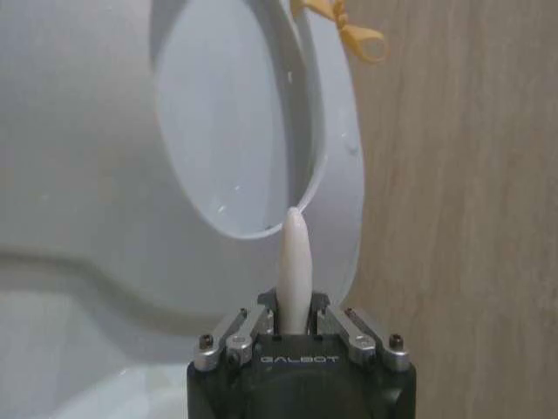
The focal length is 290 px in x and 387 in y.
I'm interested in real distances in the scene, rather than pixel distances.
The vector from pixel 326,279 to pixel 492,390 has a length of 14 in.
From the viewpoint of this photo, pixel 536,240 is 18 in away.
Looking at pixel 492,390 and pixel 326,279, the camera sits closer to pixel 326,279.
The estimated depth of pixel 13,201 from the camera is 6 in.
The distance between the lens and pixel 30,314 is 7 in.
